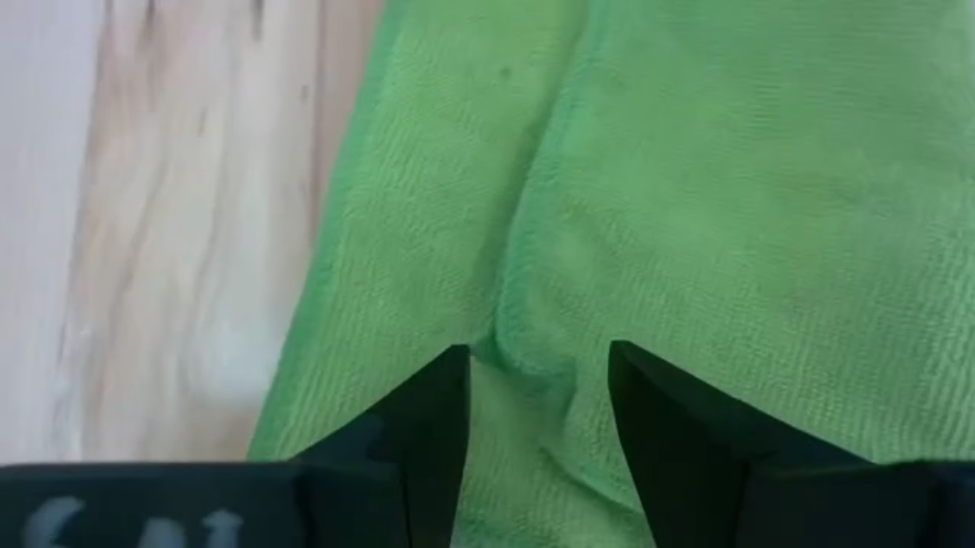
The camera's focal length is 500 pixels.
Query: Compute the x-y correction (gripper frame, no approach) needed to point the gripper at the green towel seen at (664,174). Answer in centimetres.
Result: Go 3.6 centimetres to the right and 3.7 centimetres up.
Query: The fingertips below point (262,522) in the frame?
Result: No.
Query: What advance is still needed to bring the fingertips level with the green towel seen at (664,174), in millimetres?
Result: 38 millimetres or so.
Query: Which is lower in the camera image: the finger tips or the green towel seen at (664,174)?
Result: In the camera image, the finger tips appear lower than the green towel seen at (664,174).
